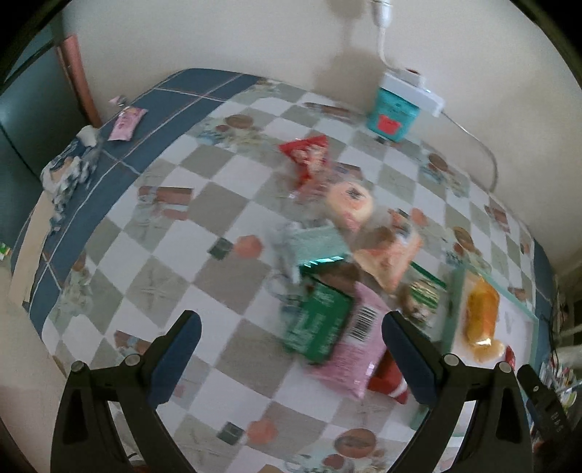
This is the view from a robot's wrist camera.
> I need the actual distance from the orange striped packet at (x=389, y=255) to the red packet at (x=389, y=378), not the on-screen one.
Options: 27.1 centimetres | 6.0 centimetres | 57.6 centimetres | 12.7 centimetres
12.7 centimetres
> The small pink packet at (x=127, y=122) and the orange striped packet at (x=389, y=255): which one is nearer to the camera?
Options: the small pink packet | the orange striped packet
the orange striped packet
> camera to the red packet at (x=389, y=378) longer than camera to the round bun at (x=349, y=204)?
Options: No | Yes
No
> what depth is the green packet at (x=320, y=328) at
Options: 9.5 centimetres | 19.6 centimetres
19.6 centimetres
> Of point (x=477, y=306) and point (x=168, y=146), is the latter farther from the camera?
Options: No | Yes
Yes
